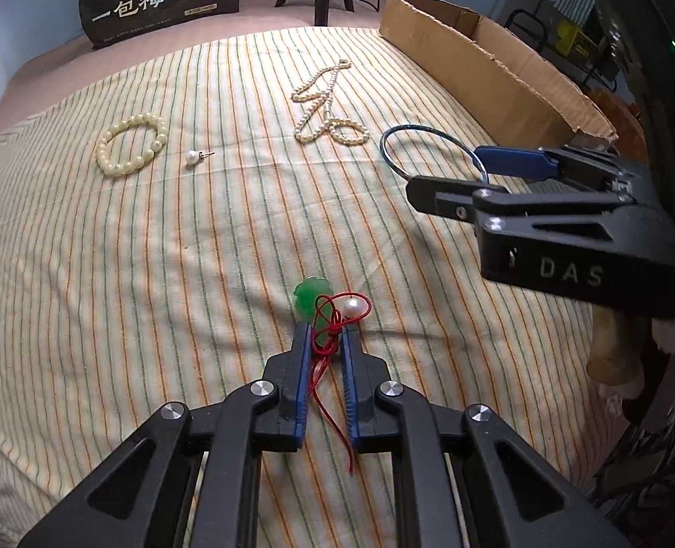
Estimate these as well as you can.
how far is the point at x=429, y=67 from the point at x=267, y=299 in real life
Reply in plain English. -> Roughly 26.1 cm in a straight line.
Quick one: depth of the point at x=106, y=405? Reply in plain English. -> Roughly 9.3 cm from the viewpoint.
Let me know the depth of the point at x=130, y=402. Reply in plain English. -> I'd estimate 9.7 cm.
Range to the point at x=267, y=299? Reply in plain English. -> Looks like 12.6 cm.
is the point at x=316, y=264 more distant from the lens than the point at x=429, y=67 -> no
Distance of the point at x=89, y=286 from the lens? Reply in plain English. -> Close to 11.1 cm.
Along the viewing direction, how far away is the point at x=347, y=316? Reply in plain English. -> Somewhere near 12.7 cm.
